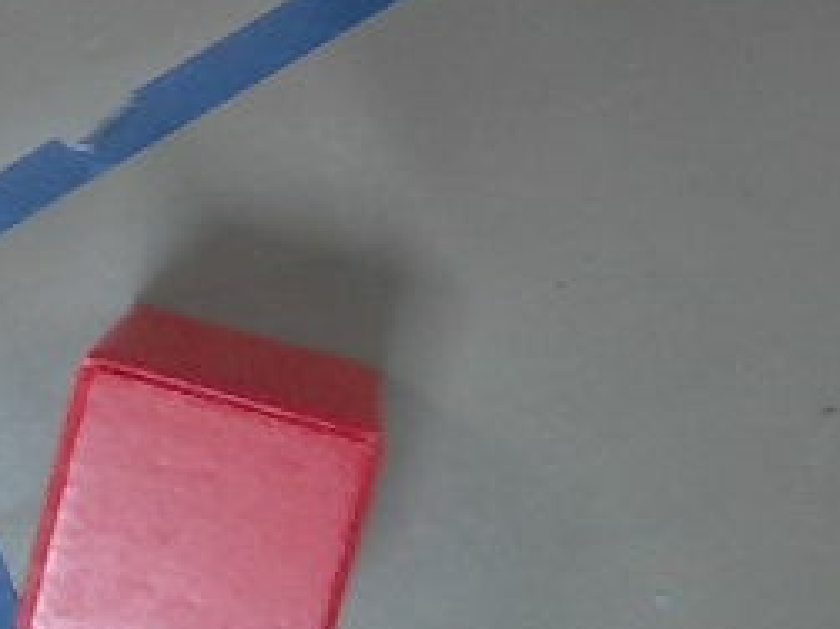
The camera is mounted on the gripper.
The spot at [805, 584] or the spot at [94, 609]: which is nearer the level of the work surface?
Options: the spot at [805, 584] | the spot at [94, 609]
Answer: the spot at [805, 584]
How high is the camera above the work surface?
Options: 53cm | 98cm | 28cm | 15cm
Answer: 28cm
